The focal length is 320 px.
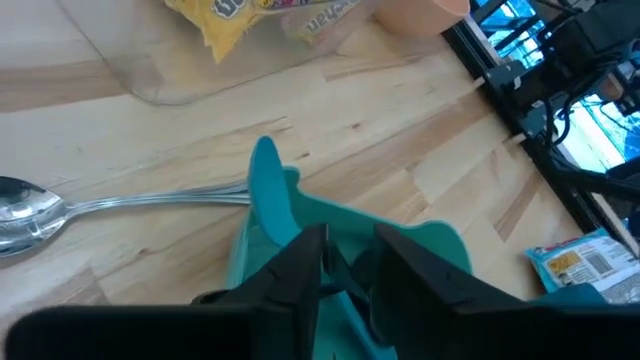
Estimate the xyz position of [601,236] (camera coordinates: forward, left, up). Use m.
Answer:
(0.390, -0.340, -0.065)

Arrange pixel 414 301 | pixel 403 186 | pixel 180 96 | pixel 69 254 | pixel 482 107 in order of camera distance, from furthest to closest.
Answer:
1. pixel 482 107
2. pixel 403 186
3. pixel 180 96
4. pixel 69 254
5. pixel 414 301

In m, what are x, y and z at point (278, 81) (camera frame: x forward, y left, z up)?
(0.278, 0.037, 0.087)

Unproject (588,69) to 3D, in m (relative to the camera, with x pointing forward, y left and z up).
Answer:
(0.422, -0.351, 0.150)

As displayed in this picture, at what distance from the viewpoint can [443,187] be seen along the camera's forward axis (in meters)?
0.344

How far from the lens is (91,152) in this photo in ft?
0.577

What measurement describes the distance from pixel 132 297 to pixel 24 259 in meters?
0.048

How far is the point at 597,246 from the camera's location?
14.78 inches

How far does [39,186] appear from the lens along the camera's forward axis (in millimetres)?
157

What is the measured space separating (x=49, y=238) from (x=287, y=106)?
180 mm

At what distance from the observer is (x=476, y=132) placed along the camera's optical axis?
0.443m

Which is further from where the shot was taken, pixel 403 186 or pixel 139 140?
pixel 403 186

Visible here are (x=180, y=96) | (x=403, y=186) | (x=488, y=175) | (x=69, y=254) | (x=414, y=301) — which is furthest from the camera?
(x=488, y=175)

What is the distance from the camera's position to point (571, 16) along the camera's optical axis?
1.394 ft

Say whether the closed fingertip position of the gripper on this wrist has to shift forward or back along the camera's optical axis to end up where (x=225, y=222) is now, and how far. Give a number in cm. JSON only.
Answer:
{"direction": "forward", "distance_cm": 9.0}

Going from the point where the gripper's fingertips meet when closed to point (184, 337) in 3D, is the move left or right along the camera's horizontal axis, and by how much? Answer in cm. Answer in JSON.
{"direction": "left", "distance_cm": 2.5}

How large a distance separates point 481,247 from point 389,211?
4.94 inches

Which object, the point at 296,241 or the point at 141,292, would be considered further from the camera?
the point at 141,292

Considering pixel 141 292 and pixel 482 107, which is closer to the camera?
pixel 141 292

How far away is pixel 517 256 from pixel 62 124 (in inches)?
16.75

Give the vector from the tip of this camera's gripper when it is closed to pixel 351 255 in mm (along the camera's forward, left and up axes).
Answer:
(117, -10, -31)

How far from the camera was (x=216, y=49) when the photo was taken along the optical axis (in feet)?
0.710

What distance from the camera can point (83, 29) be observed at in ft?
0.668

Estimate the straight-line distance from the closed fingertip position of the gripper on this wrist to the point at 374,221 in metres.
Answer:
0.114

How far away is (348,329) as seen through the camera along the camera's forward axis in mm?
207

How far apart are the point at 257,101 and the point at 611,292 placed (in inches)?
16.06

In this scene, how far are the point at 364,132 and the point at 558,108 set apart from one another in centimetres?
36.8
